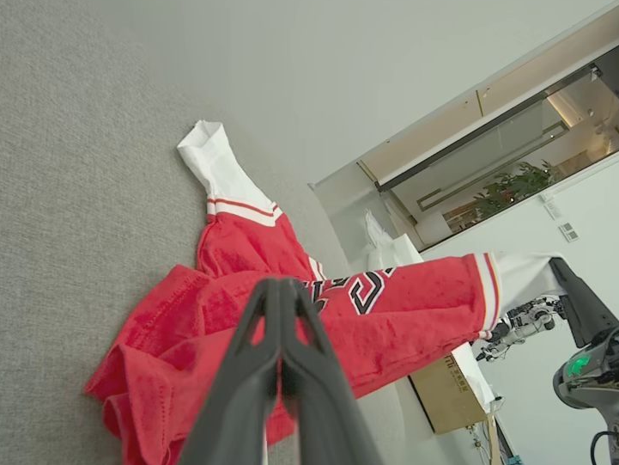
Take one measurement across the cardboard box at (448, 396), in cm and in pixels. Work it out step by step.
Actual span ≈ 25.9 cm
Edge pixels: (424, 408), (472, 385)
Span in the image = √((472 - 424)² + (408 - 385)²) = 53 px
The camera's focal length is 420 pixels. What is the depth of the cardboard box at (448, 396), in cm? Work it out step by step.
Distance from the camera = focal length × actual span / span in the image = 420 × 25.9 / 53 = 205.2 cm
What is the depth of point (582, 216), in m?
3.394
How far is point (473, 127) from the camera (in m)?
4.061
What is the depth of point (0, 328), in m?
0.180
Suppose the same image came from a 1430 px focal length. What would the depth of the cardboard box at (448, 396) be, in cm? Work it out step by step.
Distance from the camera = focal length × actual span / span in the image = 1430 × 25.9 / 53 = 698.8 cm
